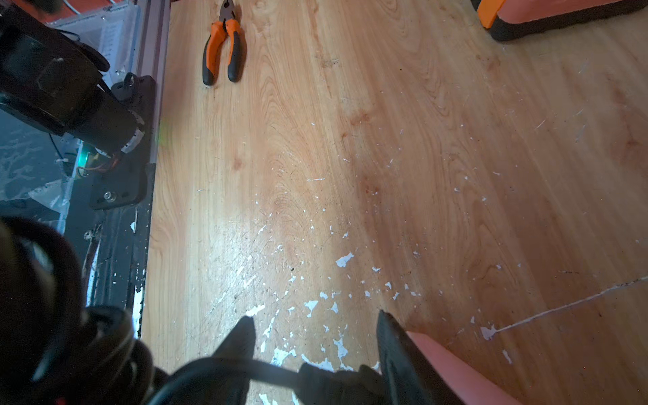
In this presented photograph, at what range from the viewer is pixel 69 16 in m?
0.455

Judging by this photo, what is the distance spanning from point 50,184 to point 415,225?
1.626 ft

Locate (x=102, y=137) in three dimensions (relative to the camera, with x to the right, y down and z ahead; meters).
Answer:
(-0.268, -0.069, 0.282)

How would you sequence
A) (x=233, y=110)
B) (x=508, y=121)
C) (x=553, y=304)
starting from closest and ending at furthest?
1. (x=553, y=304)
2. (x=508, y=121)
3. (x=233, y=110)

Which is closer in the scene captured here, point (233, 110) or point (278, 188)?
point (278, 188)

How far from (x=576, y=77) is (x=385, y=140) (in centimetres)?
23.7

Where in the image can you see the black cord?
[259, 371]

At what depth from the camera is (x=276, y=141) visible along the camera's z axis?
298 mm

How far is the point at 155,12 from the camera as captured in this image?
0.423 meters

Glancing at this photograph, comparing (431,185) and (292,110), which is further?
(292,110)

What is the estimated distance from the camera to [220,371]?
6.6cm

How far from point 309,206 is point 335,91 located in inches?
6.16

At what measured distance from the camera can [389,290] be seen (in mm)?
226

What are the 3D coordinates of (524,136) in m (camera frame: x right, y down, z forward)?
(0.237, -0.064, 0.257)

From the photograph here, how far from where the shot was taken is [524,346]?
0.199 m

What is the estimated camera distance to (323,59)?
1.093 feet

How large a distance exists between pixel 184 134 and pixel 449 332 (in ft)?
1.269

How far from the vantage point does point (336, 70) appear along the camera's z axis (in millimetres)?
324
